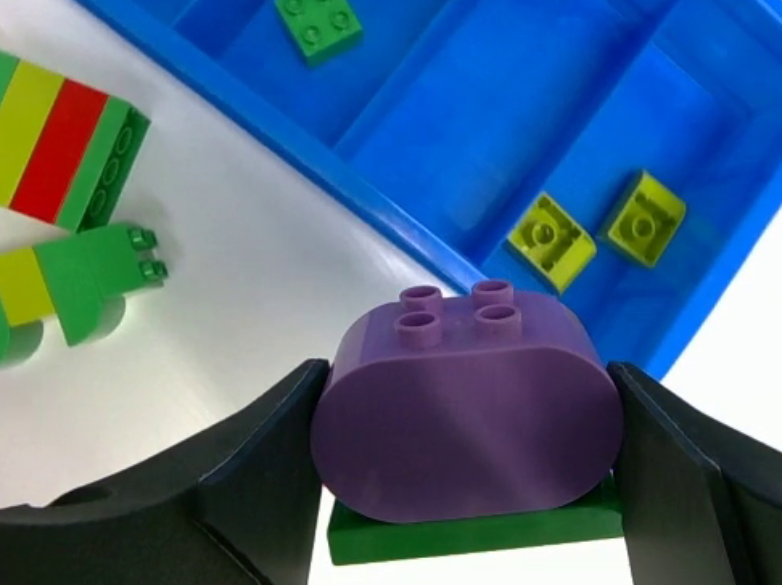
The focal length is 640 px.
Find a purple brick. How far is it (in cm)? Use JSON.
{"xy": [472, 404], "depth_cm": 11.9}
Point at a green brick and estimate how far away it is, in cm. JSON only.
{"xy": [361, 540], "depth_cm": 12.8}
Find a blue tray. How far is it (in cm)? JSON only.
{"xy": [586, 42], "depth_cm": 35.5}
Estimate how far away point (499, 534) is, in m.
0.128
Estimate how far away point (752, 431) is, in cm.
38.3
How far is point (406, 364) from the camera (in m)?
0.116
